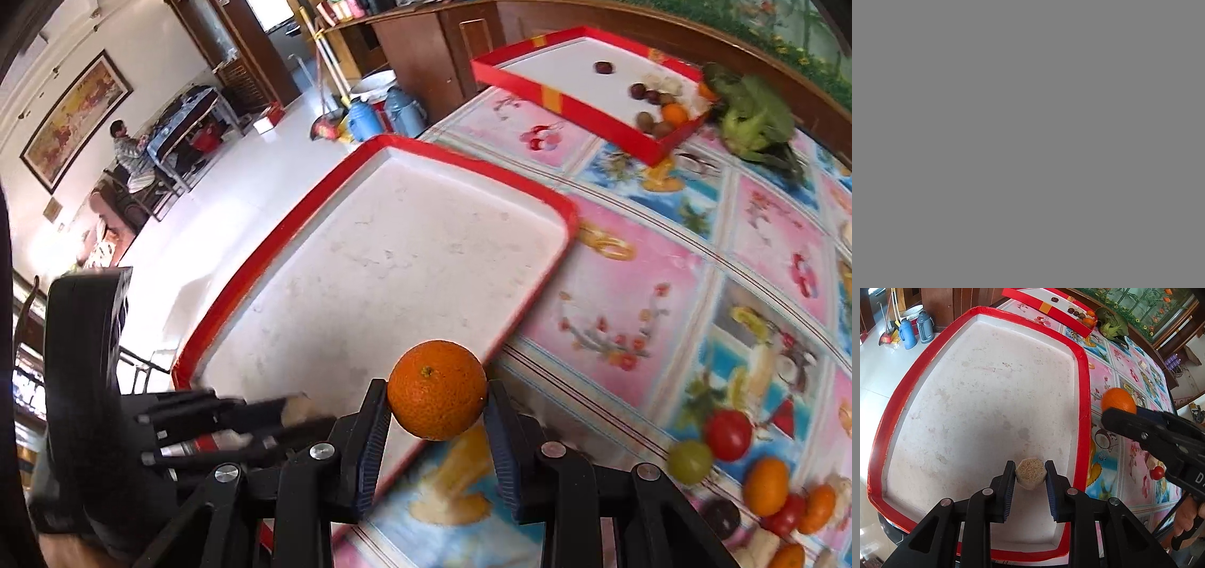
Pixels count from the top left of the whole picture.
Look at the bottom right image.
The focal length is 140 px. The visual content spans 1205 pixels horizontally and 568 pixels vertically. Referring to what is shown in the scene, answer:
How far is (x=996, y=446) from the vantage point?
0.437 feet

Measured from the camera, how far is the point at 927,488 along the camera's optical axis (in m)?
0.10

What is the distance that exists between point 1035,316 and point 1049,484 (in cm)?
33.8

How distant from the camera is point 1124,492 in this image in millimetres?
172

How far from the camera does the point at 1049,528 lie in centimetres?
12.3

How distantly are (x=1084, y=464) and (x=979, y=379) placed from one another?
15.0 centimetres

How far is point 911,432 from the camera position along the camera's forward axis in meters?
0.10

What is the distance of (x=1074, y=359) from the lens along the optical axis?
8.75 inches

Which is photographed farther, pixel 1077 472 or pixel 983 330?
pixel 983 330

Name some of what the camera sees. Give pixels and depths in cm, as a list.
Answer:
- big red-rimmed white tray (1083, 374): 19.3 cm

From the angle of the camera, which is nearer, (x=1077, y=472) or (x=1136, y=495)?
(x=1077, y=472)

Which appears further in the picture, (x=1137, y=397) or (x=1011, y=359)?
(x=1137, y=397)

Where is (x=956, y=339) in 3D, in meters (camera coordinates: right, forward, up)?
(-0.109, 0.151, 0.128)

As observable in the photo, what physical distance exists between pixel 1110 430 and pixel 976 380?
146 millimetres

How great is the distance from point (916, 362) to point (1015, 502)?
0.18m

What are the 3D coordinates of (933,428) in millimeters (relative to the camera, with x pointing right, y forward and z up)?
(-98, 115, -1)

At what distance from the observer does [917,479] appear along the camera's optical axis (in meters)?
0.09

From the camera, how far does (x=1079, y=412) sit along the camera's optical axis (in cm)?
17.3
